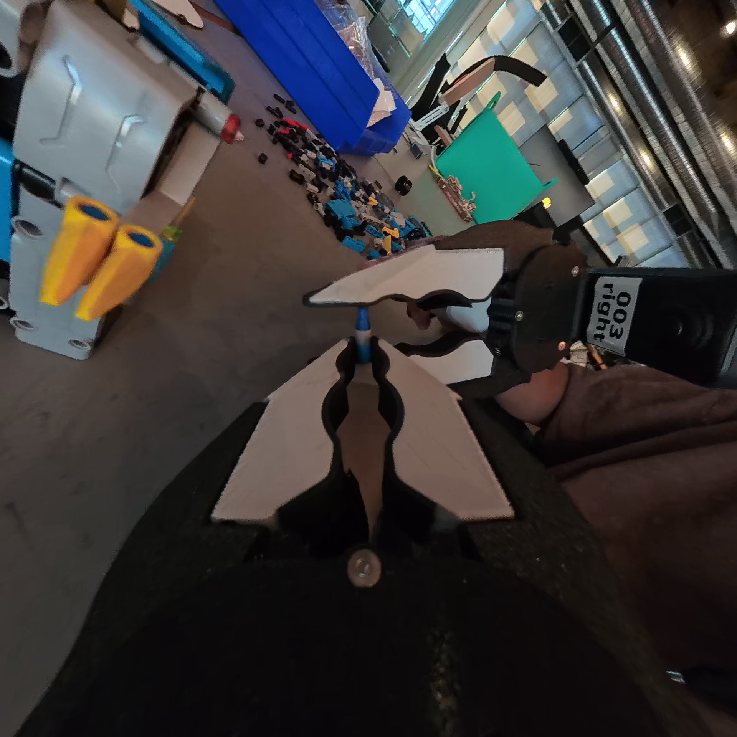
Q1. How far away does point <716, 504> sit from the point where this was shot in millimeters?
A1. 230 millimetres

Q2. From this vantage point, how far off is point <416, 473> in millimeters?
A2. 72 millimetres

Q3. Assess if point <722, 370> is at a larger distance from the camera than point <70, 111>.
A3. Yes

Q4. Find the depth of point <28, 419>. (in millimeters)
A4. 112 millimetres

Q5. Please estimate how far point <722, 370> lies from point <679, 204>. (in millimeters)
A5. 7378 millimetres

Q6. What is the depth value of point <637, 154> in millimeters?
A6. 4869 millimetres

